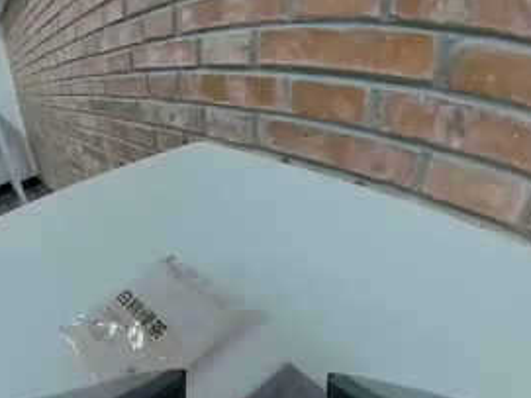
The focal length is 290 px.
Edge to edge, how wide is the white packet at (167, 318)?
Approx. 98 mm.
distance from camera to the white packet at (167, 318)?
Approx. 180 mm.
